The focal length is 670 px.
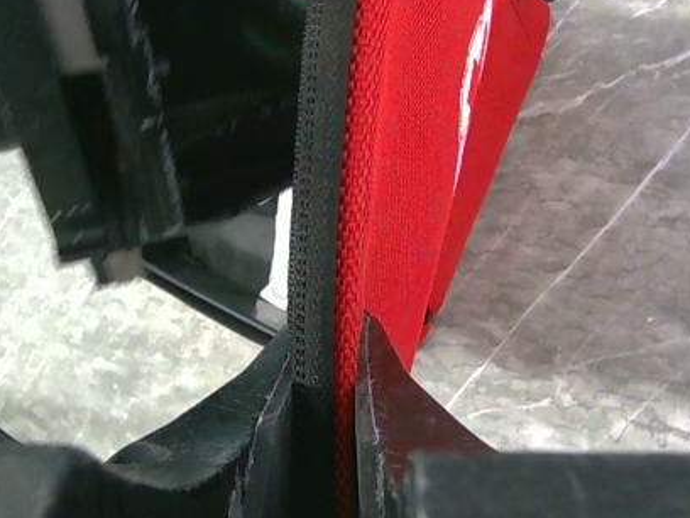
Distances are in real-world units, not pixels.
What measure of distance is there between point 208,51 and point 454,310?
0.267 metres

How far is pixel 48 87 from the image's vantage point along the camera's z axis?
0.374ft

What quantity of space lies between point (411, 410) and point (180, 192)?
8.4 centimetres

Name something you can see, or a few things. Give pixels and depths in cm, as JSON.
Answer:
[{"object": "red shell", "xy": [421, 48], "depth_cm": 13.3}]

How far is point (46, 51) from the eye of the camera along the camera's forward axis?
11.0 centimetres

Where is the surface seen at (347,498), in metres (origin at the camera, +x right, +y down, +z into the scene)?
(0.000, 0.040, 0.113)

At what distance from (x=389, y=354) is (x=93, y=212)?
0.213 ft

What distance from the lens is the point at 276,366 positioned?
11.0cm

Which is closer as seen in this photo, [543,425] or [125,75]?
[125,75]

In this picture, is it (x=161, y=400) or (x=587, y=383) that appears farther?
(x=161, y=400)

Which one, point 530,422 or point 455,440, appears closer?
point 455,440

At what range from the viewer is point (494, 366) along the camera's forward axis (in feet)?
1.207

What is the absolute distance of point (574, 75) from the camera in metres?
0.374

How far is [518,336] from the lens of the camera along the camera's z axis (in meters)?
0.364

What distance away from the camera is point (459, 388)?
375mm

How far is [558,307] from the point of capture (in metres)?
0.356

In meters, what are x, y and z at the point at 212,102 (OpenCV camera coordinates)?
(-0.030, -0.036, 0.153)
